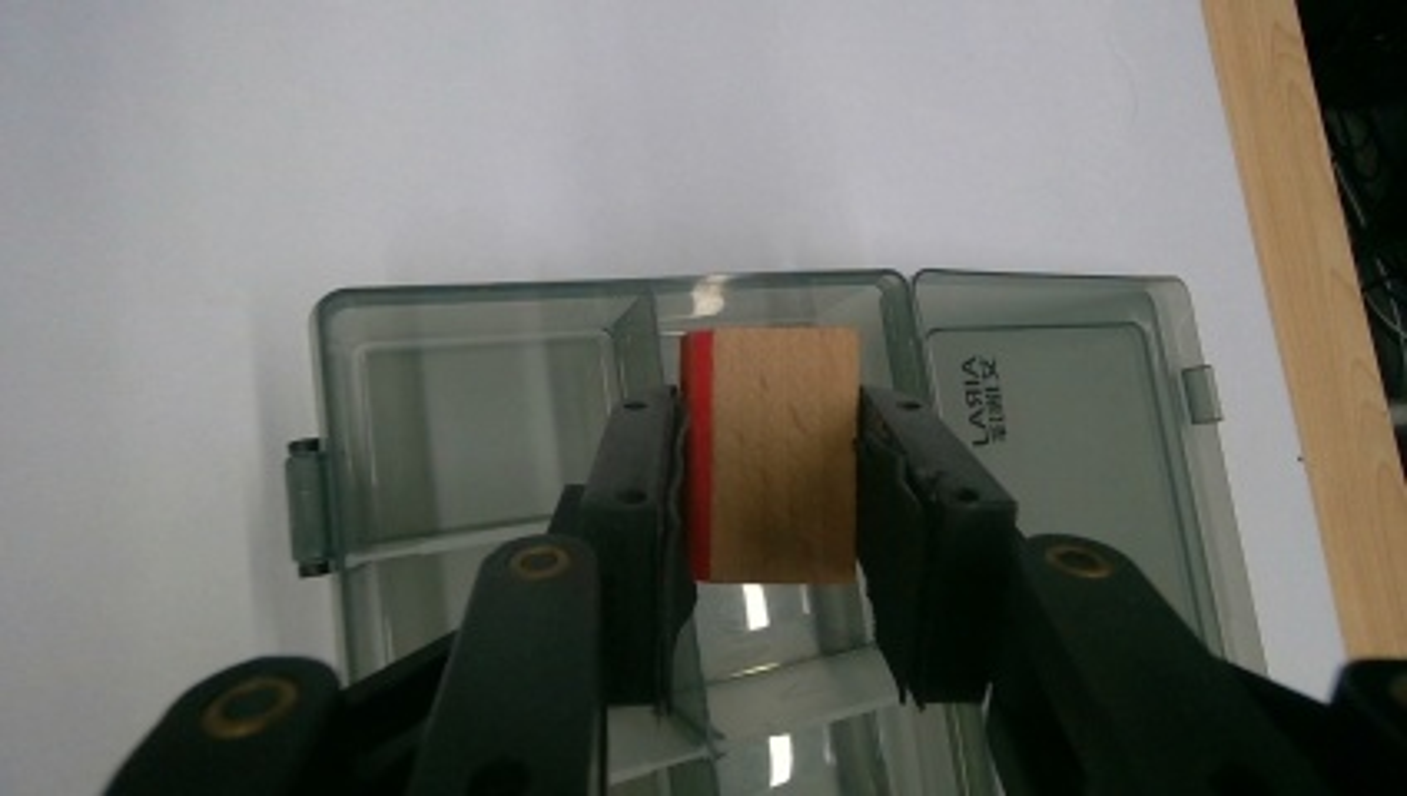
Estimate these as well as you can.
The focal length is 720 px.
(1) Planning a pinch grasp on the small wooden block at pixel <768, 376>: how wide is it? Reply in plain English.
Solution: To grasp the small wooden block at pixel <768, 376>, the gripper must open about 19mm.
